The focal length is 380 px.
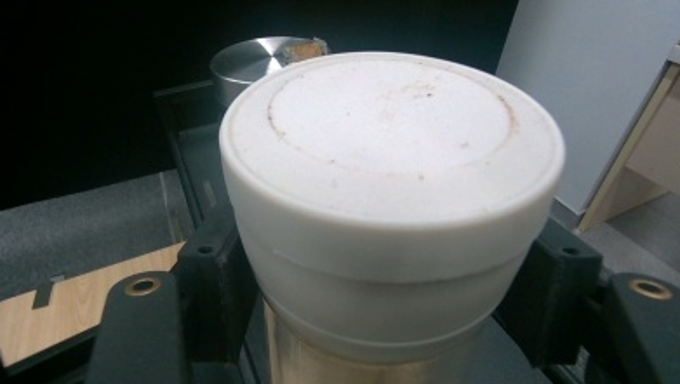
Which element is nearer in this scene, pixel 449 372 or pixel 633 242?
pixel 449 372

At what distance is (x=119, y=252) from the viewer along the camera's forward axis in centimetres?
134.4

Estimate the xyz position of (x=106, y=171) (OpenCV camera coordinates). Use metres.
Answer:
(-0.831, -0.074, 1.324)

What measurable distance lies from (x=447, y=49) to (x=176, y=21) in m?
0.94

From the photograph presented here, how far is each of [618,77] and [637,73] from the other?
0.168 feet

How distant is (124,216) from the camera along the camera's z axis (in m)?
1.50

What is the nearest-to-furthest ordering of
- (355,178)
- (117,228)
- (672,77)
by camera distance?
(355,178) < (672,77) < (117,228)

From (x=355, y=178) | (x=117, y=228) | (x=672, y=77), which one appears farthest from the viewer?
(x=117, y=228)

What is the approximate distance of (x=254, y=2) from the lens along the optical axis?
1139 mm

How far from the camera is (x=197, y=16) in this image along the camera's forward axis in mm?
1110

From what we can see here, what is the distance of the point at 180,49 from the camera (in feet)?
3.78

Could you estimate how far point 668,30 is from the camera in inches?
41.40

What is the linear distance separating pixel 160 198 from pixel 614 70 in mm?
1722

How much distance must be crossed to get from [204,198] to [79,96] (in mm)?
1168

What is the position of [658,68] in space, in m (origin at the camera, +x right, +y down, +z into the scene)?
(0.923, -0.359, 1.100)

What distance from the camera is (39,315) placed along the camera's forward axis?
49.0 centimetres

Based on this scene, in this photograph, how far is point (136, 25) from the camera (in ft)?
3.51

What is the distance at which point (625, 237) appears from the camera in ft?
5.07

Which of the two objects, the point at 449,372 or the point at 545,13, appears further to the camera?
the point at 545,13

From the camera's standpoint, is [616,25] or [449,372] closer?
[449,372]

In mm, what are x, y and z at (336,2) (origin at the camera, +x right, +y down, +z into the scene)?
(-12, -611, 1207)

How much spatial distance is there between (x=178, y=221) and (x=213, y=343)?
5.070 feet

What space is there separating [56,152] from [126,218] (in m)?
0.37
